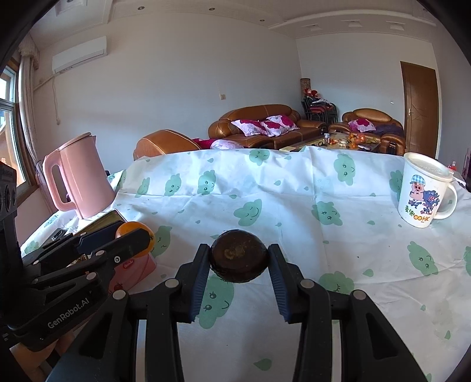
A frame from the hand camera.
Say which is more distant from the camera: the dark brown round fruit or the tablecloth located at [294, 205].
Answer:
the tablecloth
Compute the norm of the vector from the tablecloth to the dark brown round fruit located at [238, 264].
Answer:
20 centimetres
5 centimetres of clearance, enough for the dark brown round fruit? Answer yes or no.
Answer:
yes
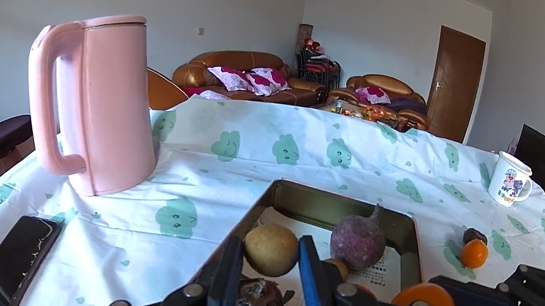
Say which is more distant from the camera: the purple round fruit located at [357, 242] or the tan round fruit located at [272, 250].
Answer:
the purple round fruit
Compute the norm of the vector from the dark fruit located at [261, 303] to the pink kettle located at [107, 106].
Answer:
26 centimetres
